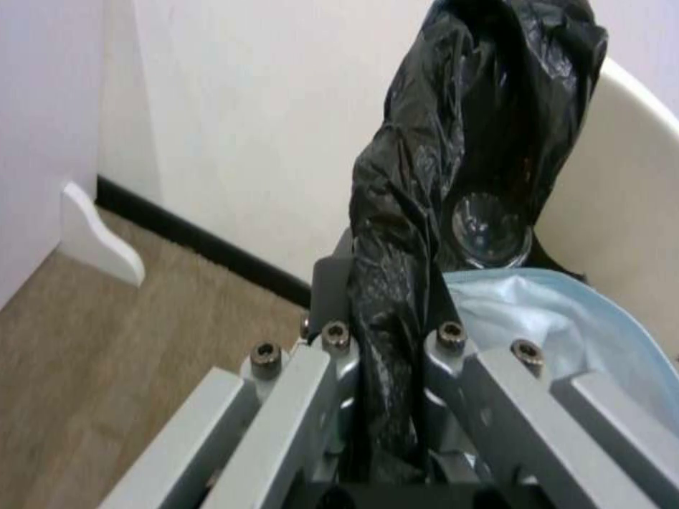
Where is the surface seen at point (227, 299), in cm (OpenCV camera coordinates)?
(-22.5, 6.8, 70.8)

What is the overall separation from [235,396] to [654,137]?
0.746 feet

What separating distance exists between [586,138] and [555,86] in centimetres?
8.4

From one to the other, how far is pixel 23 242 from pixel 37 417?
0.19 m

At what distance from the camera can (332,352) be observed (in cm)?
9.0

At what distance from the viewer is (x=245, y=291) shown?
2.433 feet

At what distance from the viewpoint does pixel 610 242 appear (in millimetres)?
215

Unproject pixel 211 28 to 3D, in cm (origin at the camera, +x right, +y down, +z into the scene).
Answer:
(-19.7, -26.2, 53.9)

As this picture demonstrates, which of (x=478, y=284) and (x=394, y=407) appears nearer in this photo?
(x=394, y=407)

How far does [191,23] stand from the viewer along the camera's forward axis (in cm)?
53.7

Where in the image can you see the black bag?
(411, 211)

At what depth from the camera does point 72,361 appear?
1.690 ft

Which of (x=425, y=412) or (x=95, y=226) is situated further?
(x=95, y=226)

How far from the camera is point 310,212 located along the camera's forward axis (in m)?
0.69

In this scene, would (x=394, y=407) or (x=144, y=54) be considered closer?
(x=394, y=407)

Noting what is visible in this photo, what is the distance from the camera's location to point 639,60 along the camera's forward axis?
0.53 m

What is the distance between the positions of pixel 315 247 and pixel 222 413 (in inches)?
25.82

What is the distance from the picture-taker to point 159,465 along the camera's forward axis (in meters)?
0.06
